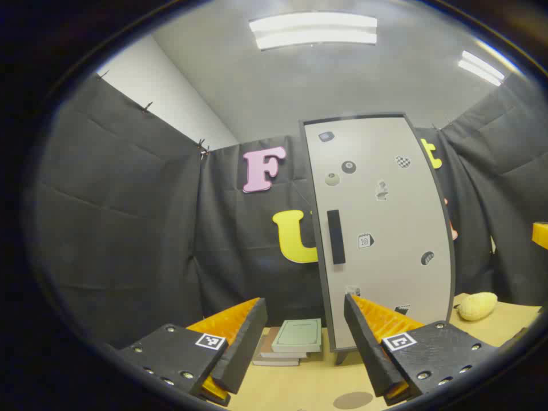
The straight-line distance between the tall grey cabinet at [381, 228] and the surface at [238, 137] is 3.277 m.
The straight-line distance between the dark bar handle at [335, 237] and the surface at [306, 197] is 0.639 m.
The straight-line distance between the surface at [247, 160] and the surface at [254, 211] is 0.472 m.
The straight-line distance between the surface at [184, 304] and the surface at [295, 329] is 0.641 m.
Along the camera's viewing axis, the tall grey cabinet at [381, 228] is 0.429 m out.
